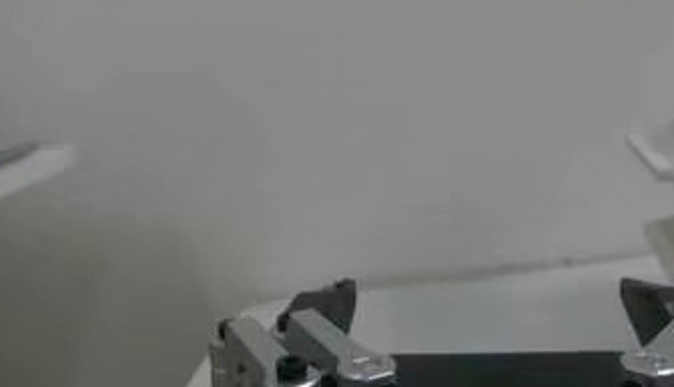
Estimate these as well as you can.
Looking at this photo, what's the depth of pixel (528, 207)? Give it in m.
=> The range from the camera to pixel (528, 207) is 0.660 metres.
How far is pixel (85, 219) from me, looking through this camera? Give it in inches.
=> The depth of pixel (85, 219) is 30.2 inches.
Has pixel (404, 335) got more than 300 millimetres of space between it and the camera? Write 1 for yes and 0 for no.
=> 1
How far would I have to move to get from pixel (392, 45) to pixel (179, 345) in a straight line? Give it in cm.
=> Going straight from pixel (392, 45) to pixel (179, 345) covers 41.3 centimetres.
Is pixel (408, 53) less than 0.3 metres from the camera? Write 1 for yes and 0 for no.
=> 0
